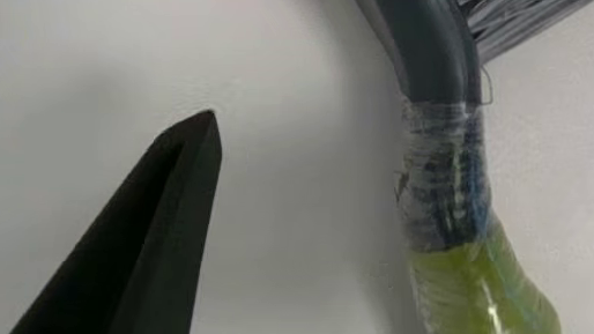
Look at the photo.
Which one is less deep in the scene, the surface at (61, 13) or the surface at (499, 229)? the surface at (499, 229)
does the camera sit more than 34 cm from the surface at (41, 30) no
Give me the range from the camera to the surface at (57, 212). roughly 19.3 cm
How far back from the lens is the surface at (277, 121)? roughly 18.9 cm
